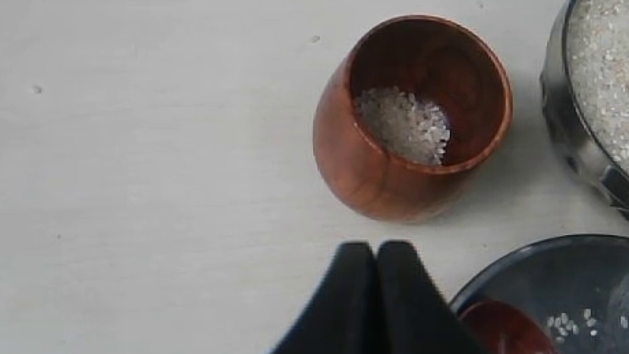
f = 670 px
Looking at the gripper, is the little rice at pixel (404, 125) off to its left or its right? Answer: Right
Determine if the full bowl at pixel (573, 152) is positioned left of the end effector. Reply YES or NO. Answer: NO
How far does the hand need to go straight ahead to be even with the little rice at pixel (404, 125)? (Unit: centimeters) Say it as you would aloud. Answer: Eighteen centimetres
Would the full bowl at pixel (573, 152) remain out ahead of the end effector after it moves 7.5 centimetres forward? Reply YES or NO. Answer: YES
